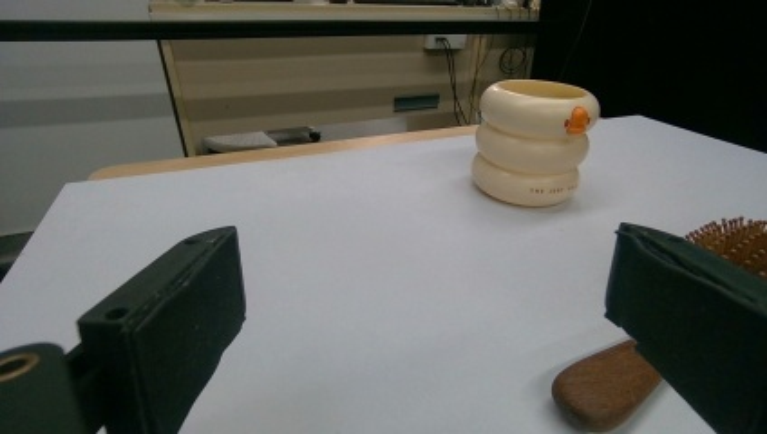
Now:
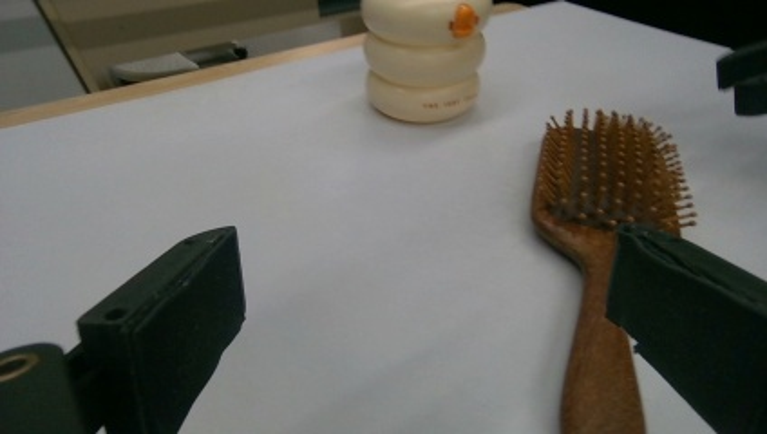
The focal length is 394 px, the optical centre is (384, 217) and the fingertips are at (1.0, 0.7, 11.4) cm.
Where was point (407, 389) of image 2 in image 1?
out of view
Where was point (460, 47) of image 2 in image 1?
[569, 143]
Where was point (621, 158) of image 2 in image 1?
[762, 253]
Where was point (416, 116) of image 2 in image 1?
[520, 199]
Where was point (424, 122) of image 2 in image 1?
[526, 205]
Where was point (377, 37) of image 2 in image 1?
[492, 127]
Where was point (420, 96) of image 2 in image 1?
[526, 182]
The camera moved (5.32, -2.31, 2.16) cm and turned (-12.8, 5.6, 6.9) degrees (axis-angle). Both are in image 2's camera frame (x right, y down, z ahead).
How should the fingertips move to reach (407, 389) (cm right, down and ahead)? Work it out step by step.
Same point in image 1: out of view, so can't triangulate
Estimated depth ≈ 17.1 cm
Right of the camera = (x − centre x) × depth ÷ focal length = (407 − 384) × 17.1 ÷ 394 = 1.0 cm
Down from the camera = (y − centre y) × depth ÷ focal length = (389 − 217) × 17.1 ÷ 394 = 7.5 cm
From the fingertips = (right, down, depth) − fingertips = (1.0, 7.5, 17.1) − (1.0, 0.7, 11.4) = (0.0, 6.8, 5.7) cm
Between the fingers? no
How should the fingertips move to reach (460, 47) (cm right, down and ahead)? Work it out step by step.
Same point in image 1: (569, 143)
Lens distortion: small
With the camera's turn undone = (569, 143) rotated by (12.8, -5.6, -6.9) degrees = (520, 31)
Shift in x = 520 − 460 = 60 px
Pixels from centre = 520 − 384 = 136 px
Depth = (focal length × move right − pixels from centre × move ahead) ÷ shift = (394 × 5.32 − 136 × 2.16) ÷ 60 = (2096.08 − 293.76) ÷ 60 = 1802.32 ÷ 60 = 30.0 cm
Right of the camera = (x − centre x) × depth ÷ focal length = (460 − 384) × 30.0 ÷ 394 = 5.8 cm
Down from the camera = (y − centre y) × depth ÷ focal length = (47 − 217) × 30.0 ÷ 394 = -12.9 cm
From the fingertips = (right, down, depth) − fingertips = (5.8, -12.9, 30.0) − (1.0, 0.7, 11.4) = (4.8, -13.6, 18.6) cm
Between the fingers? no
